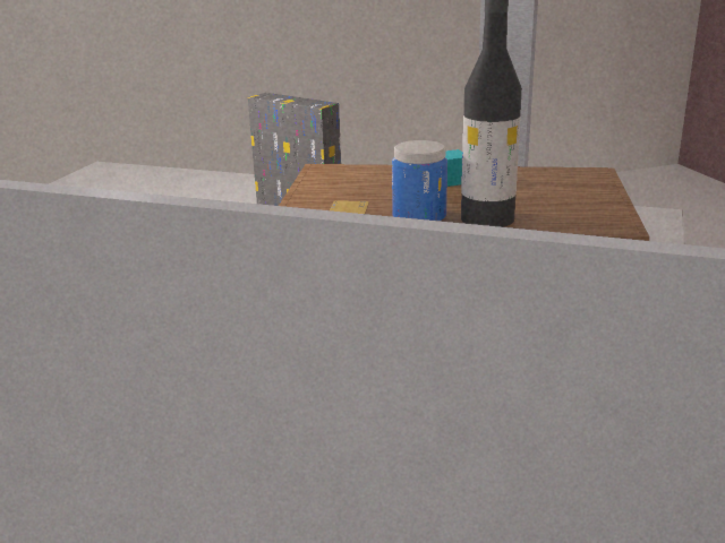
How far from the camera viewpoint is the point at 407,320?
649mm

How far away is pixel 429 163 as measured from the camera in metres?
1.088

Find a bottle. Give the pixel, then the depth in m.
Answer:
(491, 128), 1.052 m

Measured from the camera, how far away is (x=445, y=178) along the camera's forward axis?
43.82 inches

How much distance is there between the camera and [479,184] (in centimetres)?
108.8

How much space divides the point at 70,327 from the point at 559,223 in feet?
2.189

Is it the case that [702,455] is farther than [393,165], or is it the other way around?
[393,165]

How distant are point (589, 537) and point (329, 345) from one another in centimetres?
27.4

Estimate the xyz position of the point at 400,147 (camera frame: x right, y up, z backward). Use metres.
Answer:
(0.053, 0.172, -1.110)

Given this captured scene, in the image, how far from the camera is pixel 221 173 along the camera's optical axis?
2139 millimetres

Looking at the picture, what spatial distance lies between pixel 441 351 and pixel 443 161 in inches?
19.86

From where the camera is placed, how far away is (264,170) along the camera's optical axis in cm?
165.6

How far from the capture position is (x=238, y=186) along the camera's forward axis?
80.30 inches

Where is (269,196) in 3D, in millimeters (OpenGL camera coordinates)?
(-196, 158, -1675)

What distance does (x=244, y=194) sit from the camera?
6.502ft

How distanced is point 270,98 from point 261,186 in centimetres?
18.8

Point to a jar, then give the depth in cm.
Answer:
[419,180], 109.1 cm

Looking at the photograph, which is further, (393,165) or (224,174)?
(224,174)

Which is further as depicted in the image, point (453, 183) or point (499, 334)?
point (453, 183)
